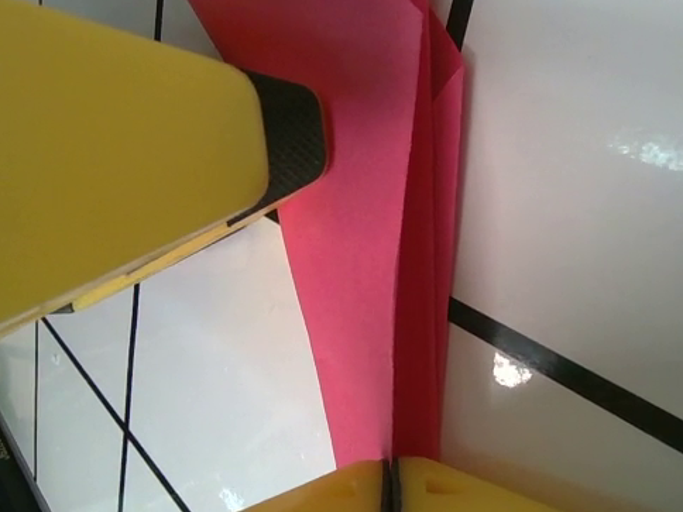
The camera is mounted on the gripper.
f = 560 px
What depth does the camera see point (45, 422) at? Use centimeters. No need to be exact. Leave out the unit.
27
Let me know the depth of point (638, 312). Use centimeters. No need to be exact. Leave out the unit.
7
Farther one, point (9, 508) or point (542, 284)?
point (9, 508)
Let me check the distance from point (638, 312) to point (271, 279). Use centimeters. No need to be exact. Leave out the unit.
8
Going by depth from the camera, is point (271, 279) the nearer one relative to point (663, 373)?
No.
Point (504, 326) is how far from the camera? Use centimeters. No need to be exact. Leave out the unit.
8
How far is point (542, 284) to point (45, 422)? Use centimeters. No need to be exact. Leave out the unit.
27
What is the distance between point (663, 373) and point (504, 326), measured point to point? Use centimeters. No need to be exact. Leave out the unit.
2
